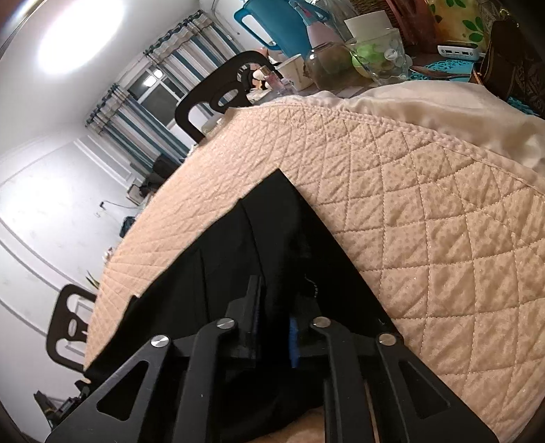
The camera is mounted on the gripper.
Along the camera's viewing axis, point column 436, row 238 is 10 centimetres out.
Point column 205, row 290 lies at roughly 19 centimetres from the camera.
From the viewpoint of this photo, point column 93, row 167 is 244 centimetres away.
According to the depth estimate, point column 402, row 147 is 14 centimetres from the camera.
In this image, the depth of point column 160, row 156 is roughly 353 centimetres.
